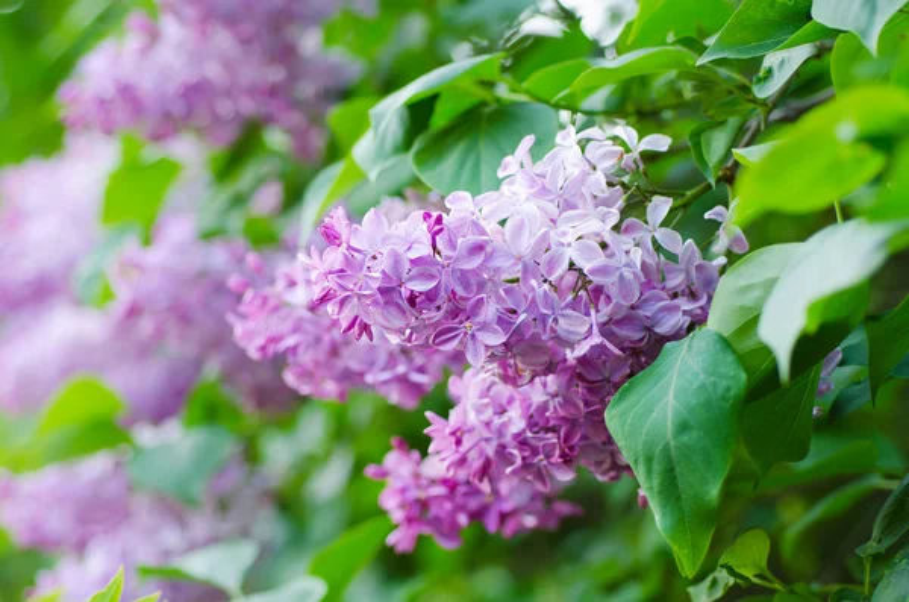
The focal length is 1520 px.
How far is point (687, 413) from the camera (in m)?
0.47
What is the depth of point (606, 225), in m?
0.51
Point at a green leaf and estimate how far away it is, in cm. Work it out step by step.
Pixel: (682, 435)
Opposite edges: (682, 572), (685, 338)
Size in pixels = sqrt((685 - 682)**2 + (572 - 338)**2) = 234 px
Real size ~ 7.3 cm
Depth = focal length * real size / size in pixels = 1520 * 7.3 / 234 = 47.4 cm
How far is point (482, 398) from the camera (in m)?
0.57
